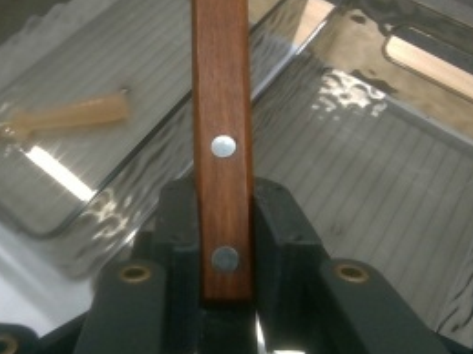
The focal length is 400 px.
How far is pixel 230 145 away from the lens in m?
0.09

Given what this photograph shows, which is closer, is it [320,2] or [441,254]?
[441,254]

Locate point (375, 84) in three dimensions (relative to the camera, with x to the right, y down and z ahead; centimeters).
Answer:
(10.6, -7.2, 32.6)

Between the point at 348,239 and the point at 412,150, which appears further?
the point at 412,150

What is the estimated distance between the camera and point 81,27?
0.32 meters

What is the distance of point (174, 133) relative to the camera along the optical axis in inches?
8.41

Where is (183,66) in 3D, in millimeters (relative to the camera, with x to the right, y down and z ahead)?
(-43, -88, 313)

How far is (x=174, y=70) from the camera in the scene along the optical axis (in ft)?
1.02

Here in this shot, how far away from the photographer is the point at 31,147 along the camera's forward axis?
25.6cm

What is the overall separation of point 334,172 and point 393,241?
0.06 metres

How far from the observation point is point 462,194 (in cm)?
29.4

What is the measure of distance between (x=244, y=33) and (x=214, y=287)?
0.201 feet

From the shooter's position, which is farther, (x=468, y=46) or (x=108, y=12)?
(x=108, y=12)

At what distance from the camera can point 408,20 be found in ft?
0.92

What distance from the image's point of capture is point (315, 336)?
0.240 feet

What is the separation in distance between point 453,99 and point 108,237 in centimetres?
25.5

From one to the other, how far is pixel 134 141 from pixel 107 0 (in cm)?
14.3

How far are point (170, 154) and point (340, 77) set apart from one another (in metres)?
0.17

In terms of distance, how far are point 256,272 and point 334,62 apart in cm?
27.5

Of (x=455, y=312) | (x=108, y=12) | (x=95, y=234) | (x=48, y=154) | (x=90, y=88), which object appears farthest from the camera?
(x=108, y=12)

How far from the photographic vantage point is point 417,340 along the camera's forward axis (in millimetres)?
56

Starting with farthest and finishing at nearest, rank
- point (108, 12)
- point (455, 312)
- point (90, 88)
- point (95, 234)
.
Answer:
point (108, 12) → point (90, 88) → point (455, 312) → point (95, 234)

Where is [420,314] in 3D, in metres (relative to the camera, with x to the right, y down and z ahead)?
(0.107, 0.081, 0.246)
